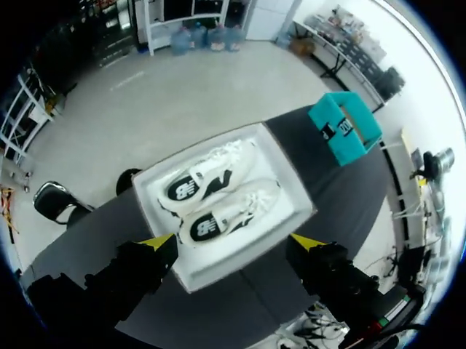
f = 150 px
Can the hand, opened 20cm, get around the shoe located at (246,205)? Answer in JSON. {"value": true}
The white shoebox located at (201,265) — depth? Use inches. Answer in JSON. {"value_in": 14}
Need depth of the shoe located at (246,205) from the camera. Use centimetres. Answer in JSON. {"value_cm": 35}
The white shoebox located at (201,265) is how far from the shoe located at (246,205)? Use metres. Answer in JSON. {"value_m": 0.21}
